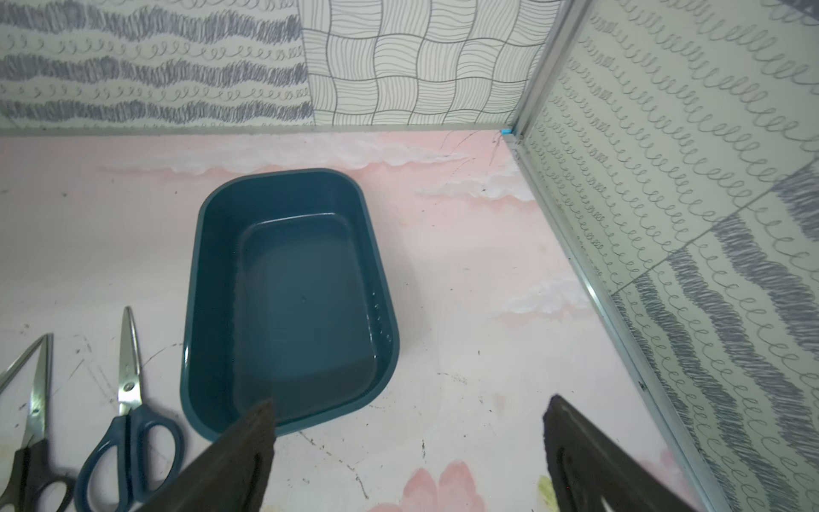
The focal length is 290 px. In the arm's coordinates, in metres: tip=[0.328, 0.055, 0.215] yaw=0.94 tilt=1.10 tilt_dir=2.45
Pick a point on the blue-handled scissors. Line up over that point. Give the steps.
Blue-handled scissors: at (129, 427)
Where the gripper would land: (378, 453)
Gap right in the image ~ -0.210 m
Gap up in the image ~ 0.013 m
Image right, in the arm's axes = (cos(yaw), sin(yaw)) = (cos(0.94), sin(0.94)) = (0.590, 0.808)
Image up, in the arm's axes = (-sin(yaw), cos(yaw)) = (-0.808, 0.590)
Move = gap right * image right + gap up * image up = -0.210 * (0.590, 0.808) + 0.013 * (-0.808, 0.590) = (-0.134, -0.162) m
Target = tip + move = (0.328, 0.055) + (-0.134, -0.162) = (0.194, -0.107) m
Length of the move = sqrt((-0.134)**2 + (-0.162)**2) = 0.210 m
Lined up already (within 0.02 m)? 0.210 >= 0.02, so no
